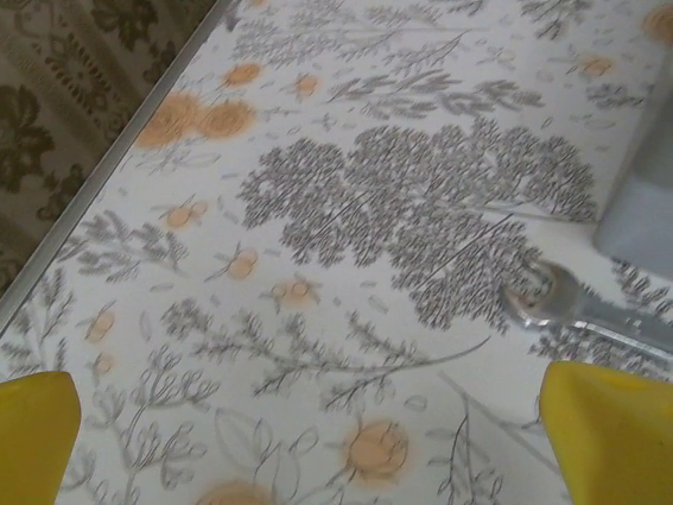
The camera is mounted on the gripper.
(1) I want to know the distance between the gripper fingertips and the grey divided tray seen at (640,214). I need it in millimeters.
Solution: 125 mm.
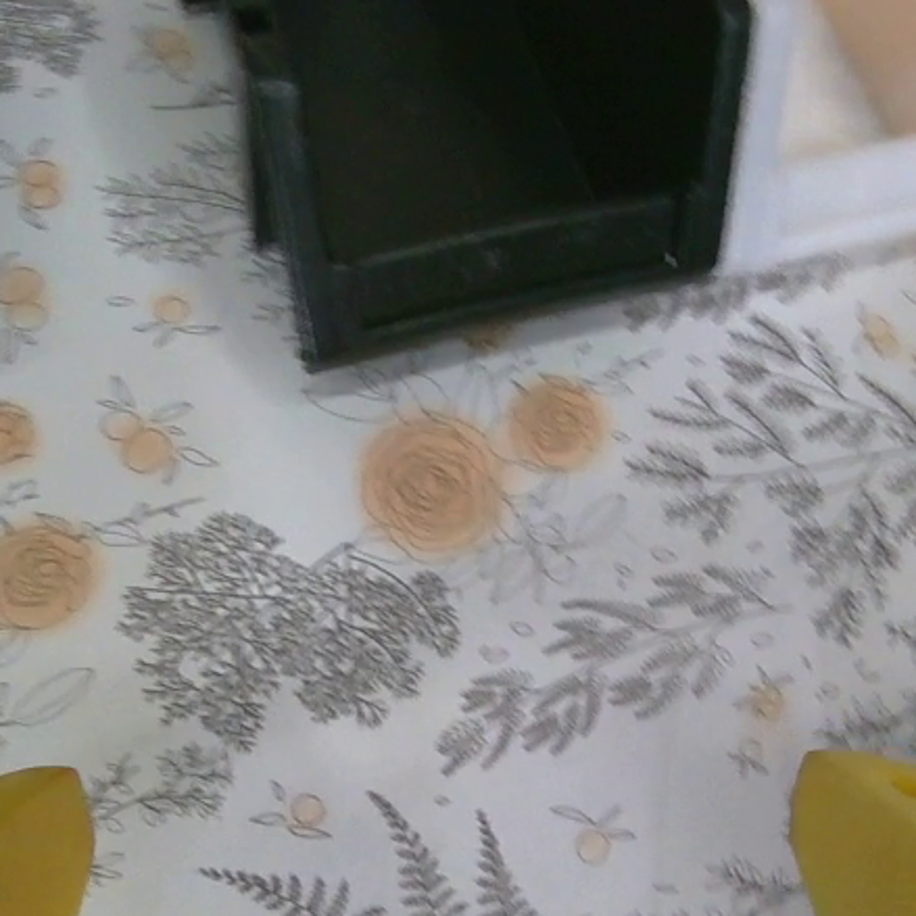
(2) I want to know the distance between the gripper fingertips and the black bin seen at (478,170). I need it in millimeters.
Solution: 214 mm.
